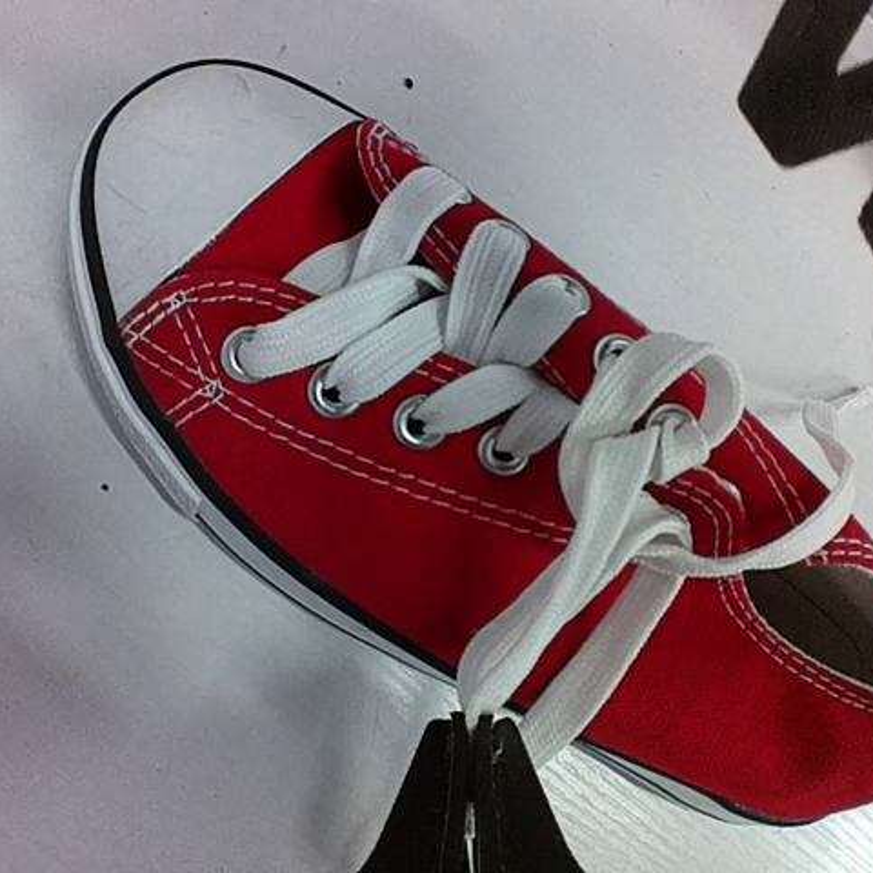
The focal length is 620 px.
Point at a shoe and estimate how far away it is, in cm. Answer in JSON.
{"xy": [515, 486], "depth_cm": 11.3}
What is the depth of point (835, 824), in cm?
15.2
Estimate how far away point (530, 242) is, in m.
0.111
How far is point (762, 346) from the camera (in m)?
0.194
